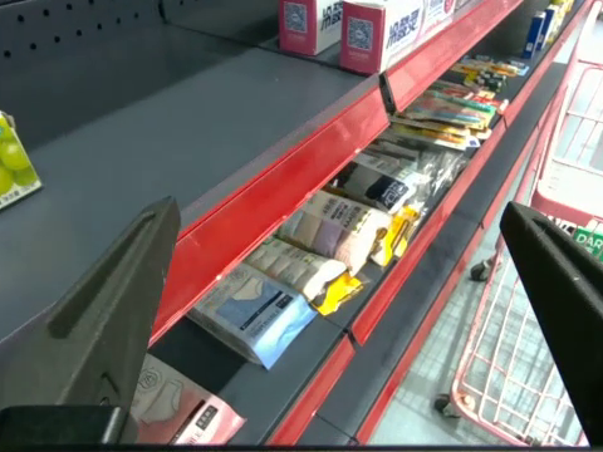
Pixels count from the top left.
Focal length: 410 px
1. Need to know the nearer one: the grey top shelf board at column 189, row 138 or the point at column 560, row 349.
Should be the point at column 560, row 349.
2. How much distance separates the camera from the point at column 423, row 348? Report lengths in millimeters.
About 1118 millimeters.
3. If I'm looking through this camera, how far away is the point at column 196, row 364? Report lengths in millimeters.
Depth: 592 millimeters.
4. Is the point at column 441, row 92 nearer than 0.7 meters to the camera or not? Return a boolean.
false
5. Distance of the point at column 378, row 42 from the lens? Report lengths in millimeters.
About 325 millimeters from the camera.
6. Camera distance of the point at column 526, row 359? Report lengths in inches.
It's roughly 43.1 inches from the lens.
